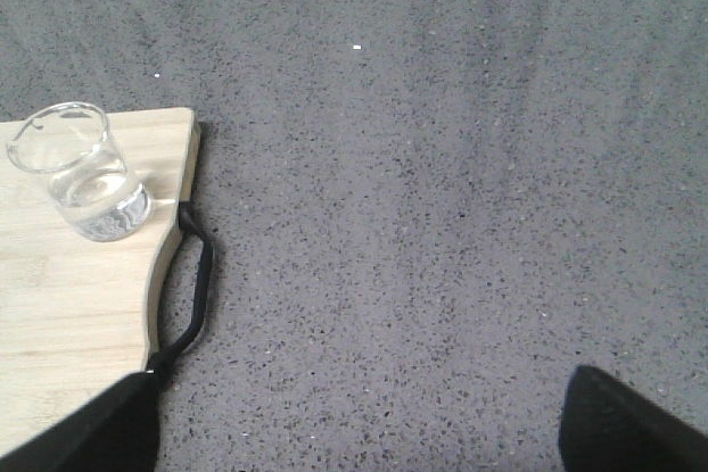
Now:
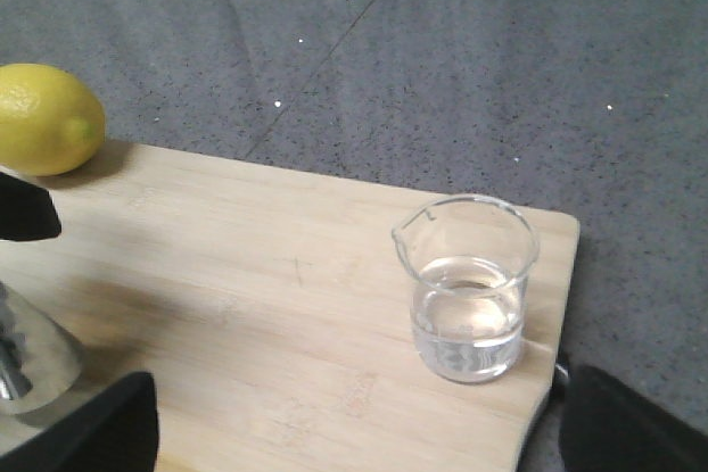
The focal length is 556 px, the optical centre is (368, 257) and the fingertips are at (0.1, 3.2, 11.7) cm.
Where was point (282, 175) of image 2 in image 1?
out of view
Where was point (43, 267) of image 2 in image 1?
out of view
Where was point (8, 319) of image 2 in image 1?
out of view
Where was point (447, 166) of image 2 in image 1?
[101, 93]
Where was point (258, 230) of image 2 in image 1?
out of view
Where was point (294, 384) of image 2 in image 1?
out of view
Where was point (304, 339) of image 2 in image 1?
out of view
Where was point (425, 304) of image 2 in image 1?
[56, 191]
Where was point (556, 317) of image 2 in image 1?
[176, 180]
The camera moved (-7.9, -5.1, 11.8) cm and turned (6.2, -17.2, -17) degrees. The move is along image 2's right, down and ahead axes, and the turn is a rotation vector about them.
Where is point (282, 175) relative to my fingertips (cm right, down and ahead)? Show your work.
Match in image 1: out of view, so can't triangulate
Depth ≈ 32.9 cm
Right of the camera = (x − centre x) × depth ÷ focal length = (282 − 368) × 32.9 ÷ 556 = -5.1 cm
Down from the camera = (y − centre y) × depth ÷ focal length = (175 − 257) × 32.9 ÷ 556 = -4.9 cm
From the fingertips = (right, down, depth) − fingertips = (-5.1, -4.9, 32.9) − (0.1, 3.2, 11.7) = (-5.2, -8.1, 21.2) cm
Would the fingertips close on that exact spot? no
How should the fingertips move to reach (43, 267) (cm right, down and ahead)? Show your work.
Match in image 1: out of view, so can't triangulate
Depth ≈ 29.2 cm
Right of the camera ≈ -16.9 cm
Down from the camera ≈ 0.5 cm
From the fingertips = (right, down, depth) − fingertips = (-16.9, 0.5, 29.2) − (0.1, 3.2, 11.7) = (-17.0, -2.7, 17.5) cm
Would the fingertips close on that exact spot? no
